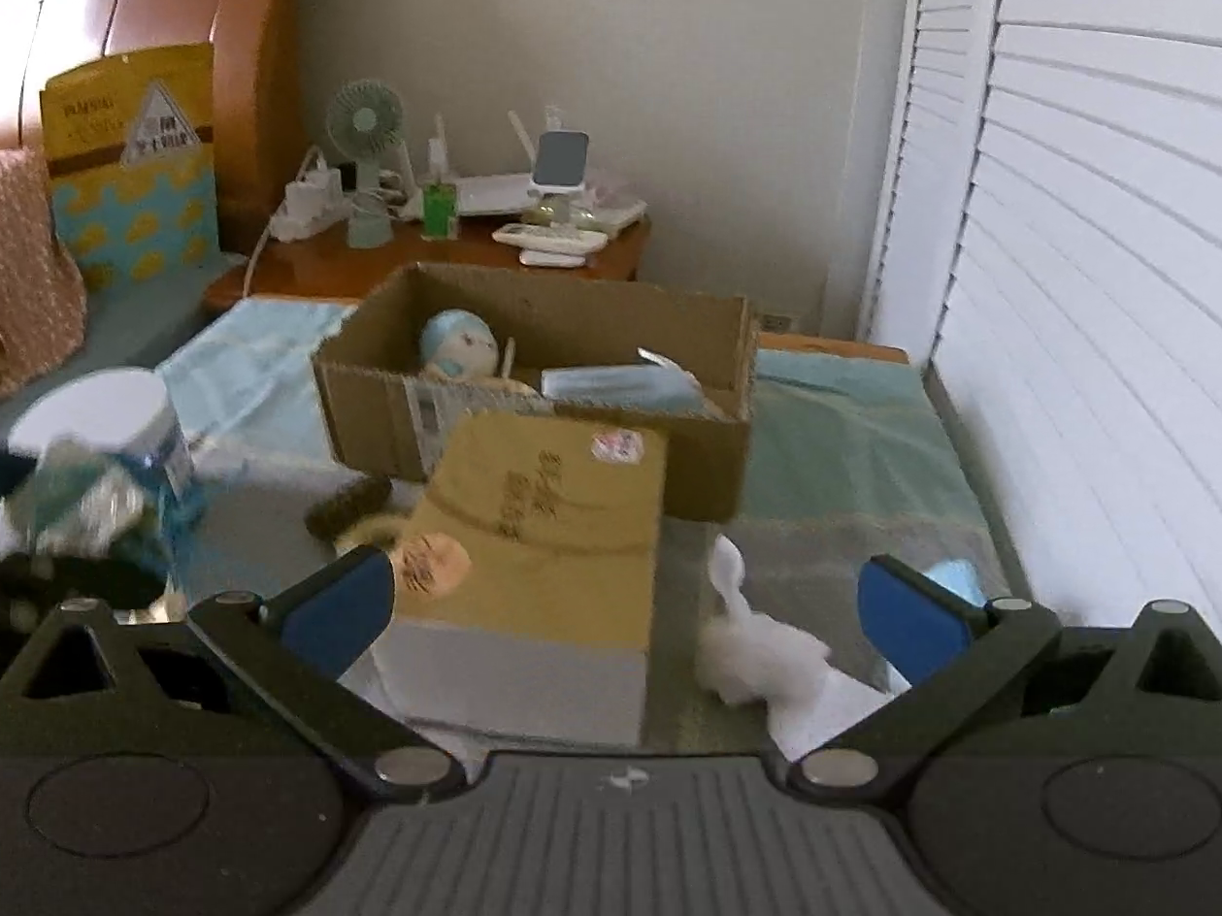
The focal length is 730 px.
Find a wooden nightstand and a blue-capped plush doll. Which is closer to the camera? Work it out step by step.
Wooden nightstand: pixel (321, 269), depth ≈ 79.4 cm
Blue-capped plush doll: pixel (456, 340), depth ≈ 40.6 cm
Comparison: 40.6 < 79.4
Answer: blue-capped plush doll
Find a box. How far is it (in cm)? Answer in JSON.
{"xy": [391, 418], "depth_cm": 35.1}
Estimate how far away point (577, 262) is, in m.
0.816
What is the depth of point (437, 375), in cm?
38.7
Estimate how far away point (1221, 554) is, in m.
0.177
